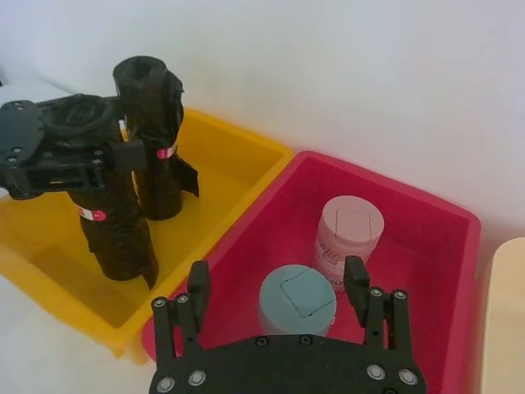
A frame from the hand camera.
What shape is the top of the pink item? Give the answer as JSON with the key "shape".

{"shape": "round"}

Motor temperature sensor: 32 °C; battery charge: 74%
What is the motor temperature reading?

32 °C

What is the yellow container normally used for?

Holding or storing items

For a two-finger grasp, how wide is the pink lid at (350,224) in centimetres?

4.9 cm

Which has the larger depth value, the blue-grey lid at (297,297) or the pink lid at (350,224)?

The pink lid

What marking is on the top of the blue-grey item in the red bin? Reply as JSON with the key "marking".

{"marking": "thin dark lines"}

I need to know which of the red bin at (426,245) and the red-and-white label at (94,214) is farther from the camera.

The red bin

